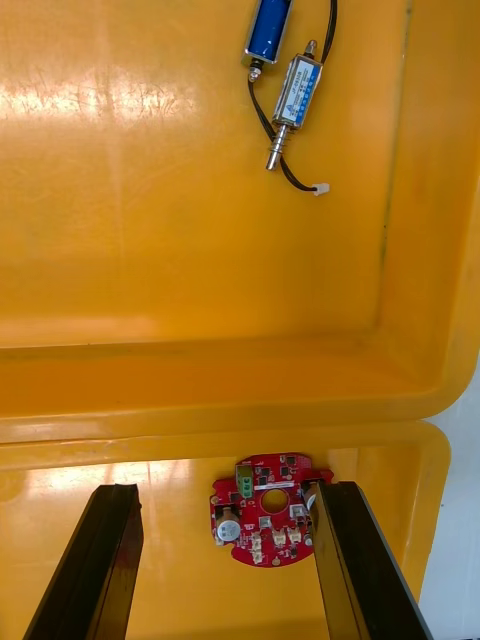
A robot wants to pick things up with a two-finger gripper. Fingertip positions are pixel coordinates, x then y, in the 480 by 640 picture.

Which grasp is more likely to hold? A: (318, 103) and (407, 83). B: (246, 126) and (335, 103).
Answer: B

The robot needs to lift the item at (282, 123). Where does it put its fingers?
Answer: [[246, 127], [333, 105]]

